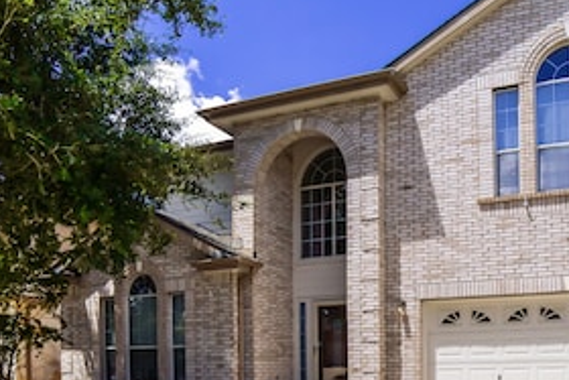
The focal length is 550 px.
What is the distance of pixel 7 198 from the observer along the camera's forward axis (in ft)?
22.6

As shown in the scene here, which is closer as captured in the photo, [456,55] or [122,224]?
[122,224]

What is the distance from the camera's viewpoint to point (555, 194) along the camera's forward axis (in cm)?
893

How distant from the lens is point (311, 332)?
12.0 metres

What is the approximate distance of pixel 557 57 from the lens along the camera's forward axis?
31.6 ft

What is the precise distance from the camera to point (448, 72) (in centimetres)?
1062

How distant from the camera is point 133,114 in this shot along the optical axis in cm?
1109

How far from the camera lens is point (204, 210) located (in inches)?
565

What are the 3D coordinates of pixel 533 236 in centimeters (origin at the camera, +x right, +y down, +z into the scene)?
(442, 79, 903)

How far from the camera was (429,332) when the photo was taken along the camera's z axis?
987 centimetres

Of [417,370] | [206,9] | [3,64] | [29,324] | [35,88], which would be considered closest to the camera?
[3,64]

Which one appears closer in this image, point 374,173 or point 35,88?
point 35,88

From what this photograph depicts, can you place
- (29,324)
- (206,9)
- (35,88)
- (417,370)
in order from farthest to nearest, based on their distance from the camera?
1. (29,324)
2. (417,370)
3. (206,9)
4. (35,88)

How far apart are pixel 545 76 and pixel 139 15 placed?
667cm

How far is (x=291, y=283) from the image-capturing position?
1242 cm

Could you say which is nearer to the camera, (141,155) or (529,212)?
(141,155)

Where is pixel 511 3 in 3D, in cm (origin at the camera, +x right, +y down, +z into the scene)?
(429, -347, 1025)

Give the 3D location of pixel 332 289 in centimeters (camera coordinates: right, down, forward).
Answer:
(110, 220, 1190)

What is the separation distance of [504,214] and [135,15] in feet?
21.1

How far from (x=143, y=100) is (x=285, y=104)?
262 centimetres

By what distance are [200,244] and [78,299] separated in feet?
13.0

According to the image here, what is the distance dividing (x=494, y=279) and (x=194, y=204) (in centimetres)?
779

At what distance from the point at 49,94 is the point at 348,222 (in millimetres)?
5572
